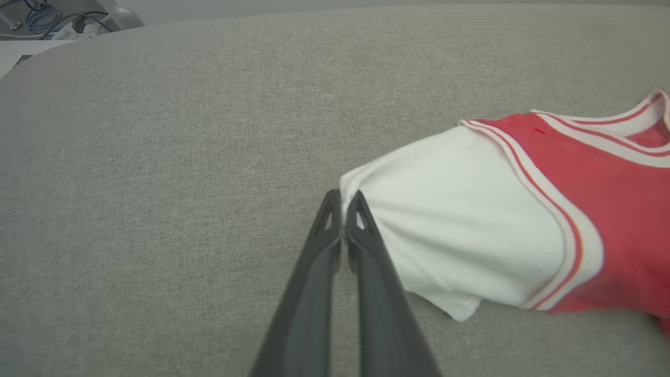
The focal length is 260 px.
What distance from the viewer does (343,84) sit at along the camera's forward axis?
0.222 meters

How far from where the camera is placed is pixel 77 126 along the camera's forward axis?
0.681ft

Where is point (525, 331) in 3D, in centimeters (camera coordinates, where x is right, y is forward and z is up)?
(11.9, 15.3, -9.5)

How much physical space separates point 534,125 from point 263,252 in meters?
0.219

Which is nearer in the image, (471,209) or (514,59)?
(471,209)

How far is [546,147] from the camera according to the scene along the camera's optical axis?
0.570 ft

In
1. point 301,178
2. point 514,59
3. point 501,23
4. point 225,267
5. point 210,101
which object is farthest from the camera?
point 501,23

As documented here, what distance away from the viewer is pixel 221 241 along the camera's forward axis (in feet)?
0.553

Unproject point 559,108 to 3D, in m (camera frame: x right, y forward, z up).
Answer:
(0.199, 0.216, 0.063)

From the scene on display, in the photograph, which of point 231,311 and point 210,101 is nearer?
point 231,311

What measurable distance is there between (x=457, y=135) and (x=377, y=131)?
5.9cm

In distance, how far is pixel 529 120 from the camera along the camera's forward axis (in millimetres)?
194

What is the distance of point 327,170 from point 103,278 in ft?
0.538

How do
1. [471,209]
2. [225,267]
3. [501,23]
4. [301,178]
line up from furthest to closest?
1. [501,23]
2. [301,178]
3. [225,267]
4. [471,209]

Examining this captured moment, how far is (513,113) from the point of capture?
0.212 m

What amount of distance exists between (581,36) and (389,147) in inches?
10.94

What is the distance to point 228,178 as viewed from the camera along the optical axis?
185 mm

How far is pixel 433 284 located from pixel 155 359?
16.7 centimetres

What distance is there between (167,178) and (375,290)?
18.2 cm

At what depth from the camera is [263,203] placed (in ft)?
0.585

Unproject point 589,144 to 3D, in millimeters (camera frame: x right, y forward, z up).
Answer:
(192, 183, 27)

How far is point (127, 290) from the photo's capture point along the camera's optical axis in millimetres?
157

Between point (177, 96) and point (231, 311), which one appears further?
point (177, 96)
